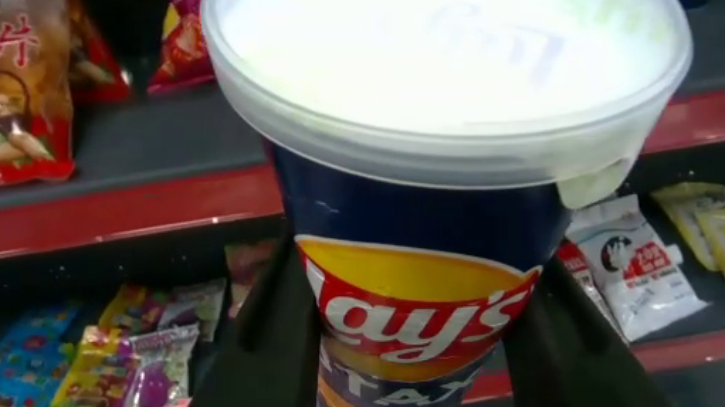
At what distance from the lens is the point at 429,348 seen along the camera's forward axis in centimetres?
8.3

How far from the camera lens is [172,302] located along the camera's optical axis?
2.626ft

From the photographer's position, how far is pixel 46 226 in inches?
15.15

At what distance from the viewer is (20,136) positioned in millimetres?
397

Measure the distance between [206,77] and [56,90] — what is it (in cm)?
13.8

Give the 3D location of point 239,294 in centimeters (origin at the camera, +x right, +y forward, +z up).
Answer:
(-20.7, 77.0, -15.5)

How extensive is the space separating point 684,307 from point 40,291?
108.9 centimetres

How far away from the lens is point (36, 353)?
2.556 ft

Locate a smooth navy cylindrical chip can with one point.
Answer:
(413,294)

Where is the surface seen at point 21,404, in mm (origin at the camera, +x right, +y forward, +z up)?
(-548, 724, -324)

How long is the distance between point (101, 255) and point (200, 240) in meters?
0.175

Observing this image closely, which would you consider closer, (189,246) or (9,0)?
(9,0)

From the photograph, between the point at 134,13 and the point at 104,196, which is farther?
the point at 134,13

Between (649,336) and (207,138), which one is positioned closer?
(207,138)

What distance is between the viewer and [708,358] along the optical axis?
64.6 cm

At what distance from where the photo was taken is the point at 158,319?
770 millimetres

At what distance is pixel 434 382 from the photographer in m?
0.095

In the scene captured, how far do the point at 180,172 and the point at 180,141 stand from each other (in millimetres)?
55
